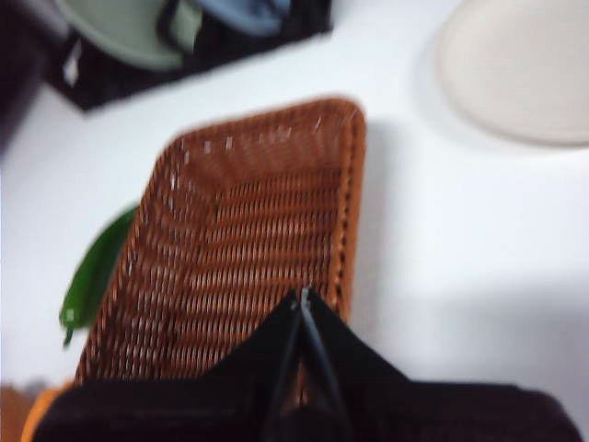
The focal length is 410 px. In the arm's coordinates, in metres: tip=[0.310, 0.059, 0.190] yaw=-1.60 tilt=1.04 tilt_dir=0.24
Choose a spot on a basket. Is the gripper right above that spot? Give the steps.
Basket: pixel (242, 242)
Spot straight below the gripper: (408, 415)
Gap right in the image ≈ -0.117 m
Gap up in the image ≈ 0.137 m
Image right, in the arm's axes = (cos(yaw), sin(yaw)) = (cos(-1.60), sin(-1.60)) = (-0.029, -1.000)
Image up, in the arm's axes = (-sin(yaw), cos(yaw)) = (1.000, -0.029)
Move = gap right × image right + gap up × image up = -0.117 × (-0.029, -1.000) + 0.137 × (1.000, -0.029) = (0.140, 0.113) m
New position = tip + move = (0.310, 0.059) + (0.140, 0.113) = (0.450, 0.172) m
Distance to move = √(0.140² + 0.113²) = 0.180 m
Lined up (within 0.02 m)? 0.180 ≥ 0.02, so no
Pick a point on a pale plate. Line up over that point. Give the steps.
Pale plate: pixel (515, 69)
Spot straight below the gripper: (408, 415)
Gap right in the image ≈ 0.118 m
Gap up in the image ≈ 0.233 m
Image right, in the arm's axes = (cos(yaw), sin(yaw)) = (cos(-1.60), sin(-1.60)) = (-0.029, -1.000)
Image up, in the arm's axes = (-sin(yaw), cos(yaw)) = (1.000, -0.029)
Move = gap right × image right + gap up × image up = 0.118 × (-0.029, -1.000) + 0.233 × (1.000, -0.029) = (0.230, -0.125) m
New position = tip + move = (0.310, 0.059) + (0.230, -0.125) = (0.540, -0.066) m
Distance to move = √(0.230² + (-0.125)²) = 0.262 m
Lined up to begin with (within 0.02 m)? 0.262 ≥ 0.02, so no
